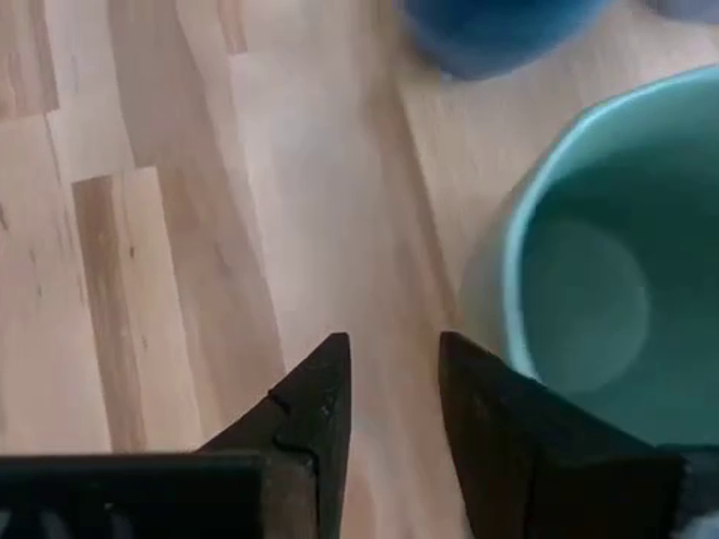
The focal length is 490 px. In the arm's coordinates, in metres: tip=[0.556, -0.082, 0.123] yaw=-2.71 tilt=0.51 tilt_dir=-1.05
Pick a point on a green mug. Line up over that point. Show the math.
Green mug: pixel (572, 292)
Where the gripper would land: (390, 348)
Error right in the image ~ 0.078 m
Error up in the image ~ 0.024 m
Image right, in the arm's axes = (cos(yaw), sin(yaw)) = (cos(-2.71), sin(-2.71)) = (-0.908, -0.418)
Image up, in the arm's axes = (-sin(yaw), cos(yaw)) = (0.418, -0.908)
Move = error right * image right + error up * image up = 0.078 * (-0.908, -0.418) + 0.024 * (0.418, -0.908) = (-0.061, -0.054) m
Goal = tip + move = (0.556, -0.082) + (-0.061, -0.054) = (0.495, -0.136) m
Distance to move = sqrt((-0.061)**2 + (-0.054)**2) = 0.081 m
Lined up already (within 0.02 m)? 0.081 >= 0.02, so no
